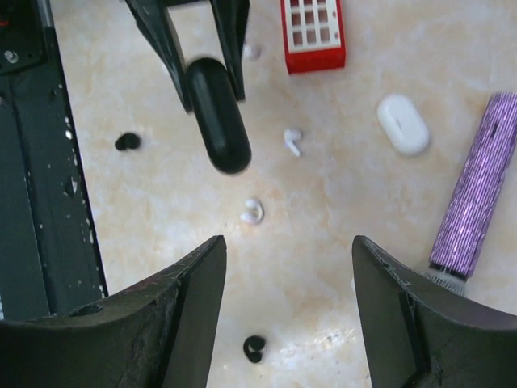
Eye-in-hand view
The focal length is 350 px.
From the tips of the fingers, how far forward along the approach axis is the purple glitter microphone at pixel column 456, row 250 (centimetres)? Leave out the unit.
8.7
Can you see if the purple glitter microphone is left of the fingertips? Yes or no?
no
